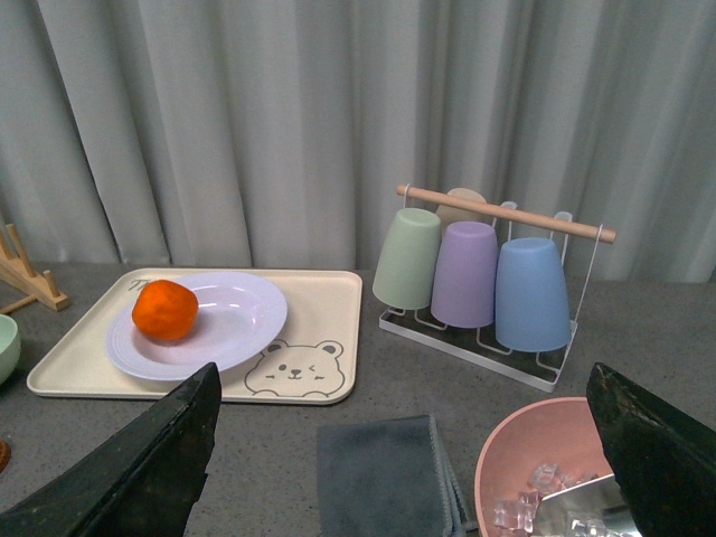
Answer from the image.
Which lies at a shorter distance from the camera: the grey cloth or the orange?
The grey cloth
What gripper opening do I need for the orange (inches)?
Approximately 2.7 inches
